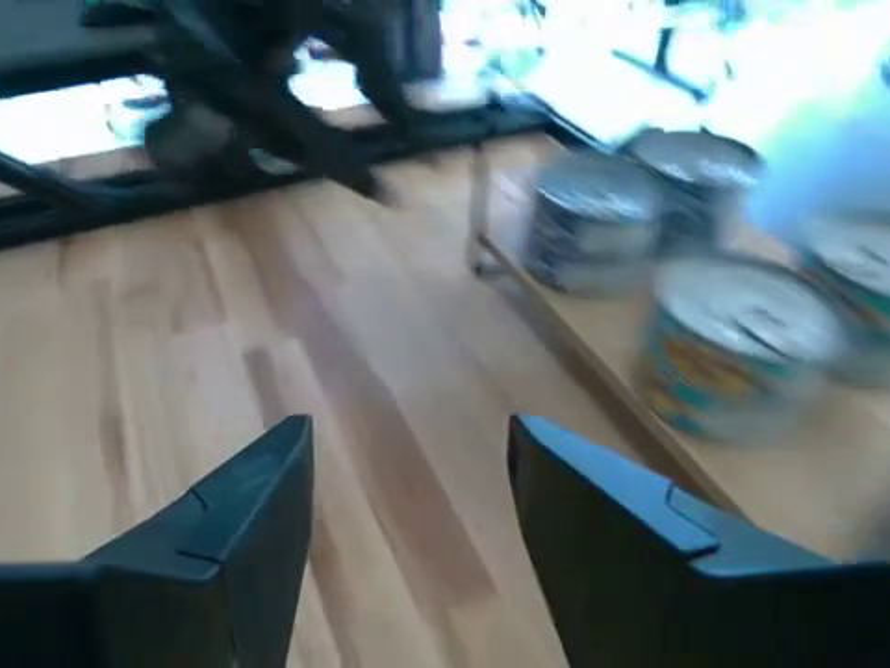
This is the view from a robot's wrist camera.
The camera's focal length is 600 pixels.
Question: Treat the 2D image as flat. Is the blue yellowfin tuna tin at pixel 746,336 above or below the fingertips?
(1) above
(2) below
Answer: (1)

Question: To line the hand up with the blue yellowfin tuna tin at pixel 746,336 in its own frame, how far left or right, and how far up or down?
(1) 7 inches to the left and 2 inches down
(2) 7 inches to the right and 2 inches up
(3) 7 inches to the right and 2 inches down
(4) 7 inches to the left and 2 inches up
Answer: (3)

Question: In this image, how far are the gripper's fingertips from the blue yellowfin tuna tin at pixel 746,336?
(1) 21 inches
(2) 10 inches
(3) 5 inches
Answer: (2)

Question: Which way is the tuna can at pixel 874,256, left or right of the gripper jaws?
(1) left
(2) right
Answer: (2)

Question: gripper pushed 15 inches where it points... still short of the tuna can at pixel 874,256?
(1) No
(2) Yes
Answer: (1)

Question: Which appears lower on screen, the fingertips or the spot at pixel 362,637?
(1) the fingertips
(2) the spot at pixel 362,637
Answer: (2)

